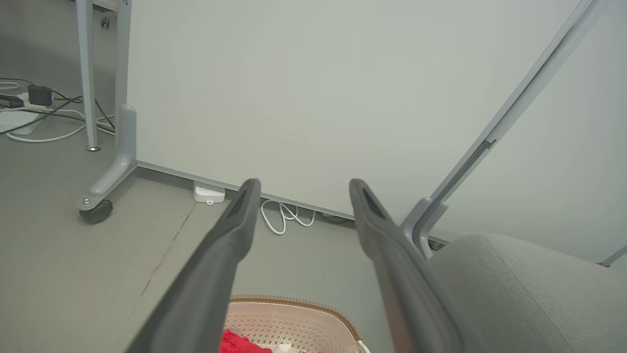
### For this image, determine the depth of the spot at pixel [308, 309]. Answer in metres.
0.447 m

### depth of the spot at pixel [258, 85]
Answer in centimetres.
59.3 cm

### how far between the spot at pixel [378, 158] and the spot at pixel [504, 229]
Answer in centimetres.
66.7 cm

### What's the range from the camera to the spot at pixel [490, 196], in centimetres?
84.9 cm

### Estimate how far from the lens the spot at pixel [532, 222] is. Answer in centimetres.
92.3 cm

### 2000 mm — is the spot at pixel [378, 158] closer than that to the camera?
yes

